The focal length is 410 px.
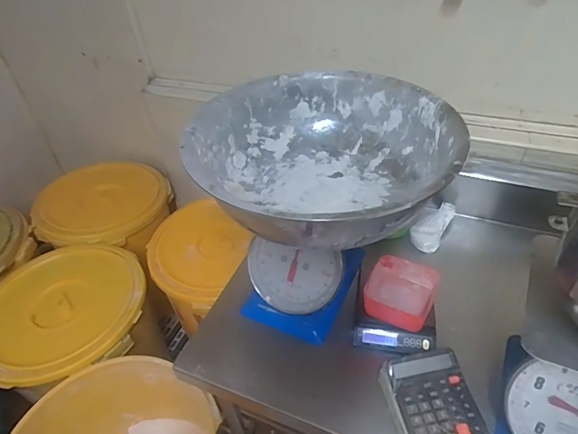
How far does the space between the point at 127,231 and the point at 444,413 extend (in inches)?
41.54

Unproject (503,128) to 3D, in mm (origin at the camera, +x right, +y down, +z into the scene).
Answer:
(514, -212, 975)

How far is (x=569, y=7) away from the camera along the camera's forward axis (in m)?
0.81

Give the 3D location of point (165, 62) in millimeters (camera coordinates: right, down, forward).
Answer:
(-381, -479, 1263)

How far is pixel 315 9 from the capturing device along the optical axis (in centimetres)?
100.3

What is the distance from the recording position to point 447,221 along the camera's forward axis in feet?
3.33

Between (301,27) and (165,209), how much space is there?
29.49 inches

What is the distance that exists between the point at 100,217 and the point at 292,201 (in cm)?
98.3

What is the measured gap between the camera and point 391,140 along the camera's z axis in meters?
0.80

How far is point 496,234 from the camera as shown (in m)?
1.03

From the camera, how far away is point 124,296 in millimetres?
1085

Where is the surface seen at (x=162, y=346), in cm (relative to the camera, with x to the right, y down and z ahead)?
(-50.8, 51.9, 163.7)

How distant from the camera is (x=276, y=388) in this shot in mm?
800

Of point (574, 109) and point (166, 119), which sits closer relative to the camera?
point (574, 109)

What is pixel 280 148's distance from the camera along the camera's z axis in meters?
0.84

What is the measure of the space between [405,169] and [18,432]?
38.74 inches

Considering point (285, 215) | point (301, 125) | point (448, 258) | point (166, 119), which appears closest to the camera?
point (285, 215)

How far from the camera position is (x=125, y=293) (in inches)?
42.92

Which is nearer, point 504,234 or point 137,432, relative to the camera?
point 504,234

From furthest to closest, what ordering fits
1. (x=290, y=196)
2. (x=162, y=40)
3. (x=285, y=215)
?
(x=162, y=40), (x=290, y=196), (x=285, y=215)

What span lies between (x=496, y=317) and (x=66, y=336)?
1.03 metres

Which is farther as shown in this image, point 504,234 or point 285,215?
point 504,234

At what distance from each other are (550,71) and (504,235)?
38.8 cm
